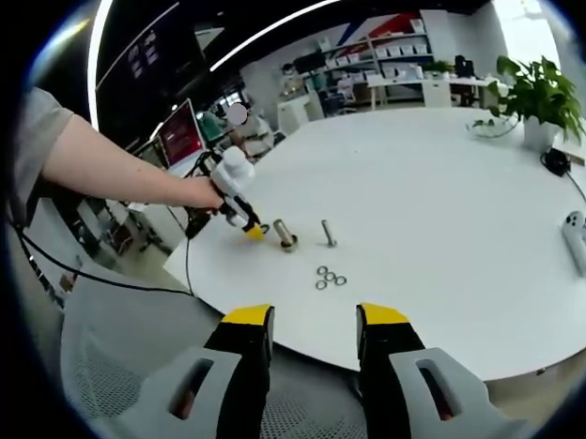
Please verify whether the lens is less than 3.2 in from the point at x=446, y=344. No
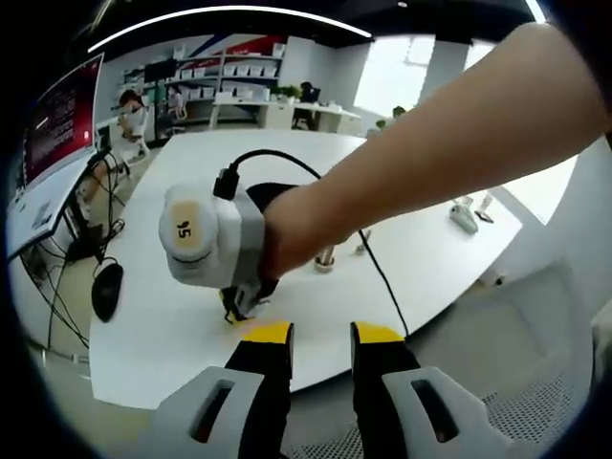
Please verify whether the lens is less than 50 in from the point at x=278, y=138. Yes
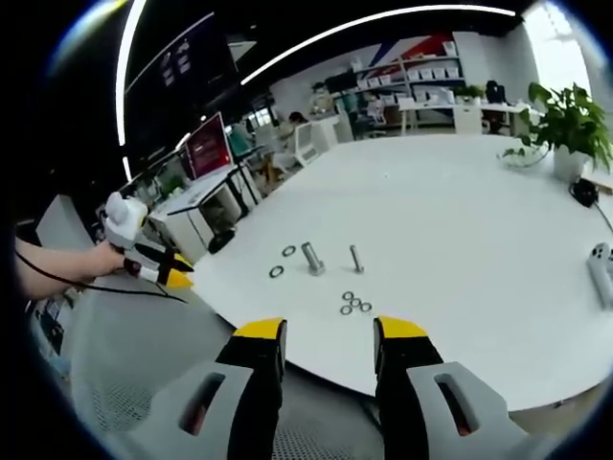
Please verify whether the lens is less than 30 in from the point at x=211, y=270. Yes
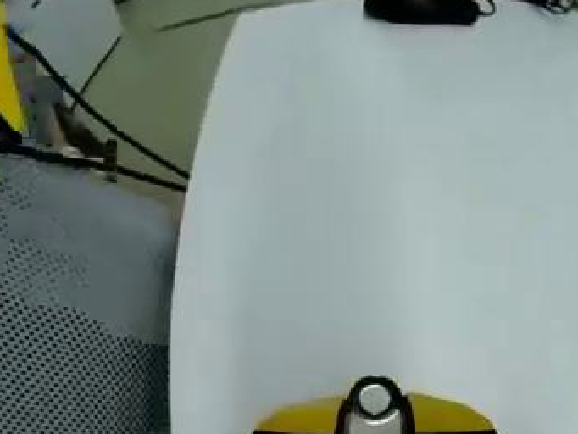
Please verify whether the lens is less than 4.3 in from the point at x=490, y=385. No
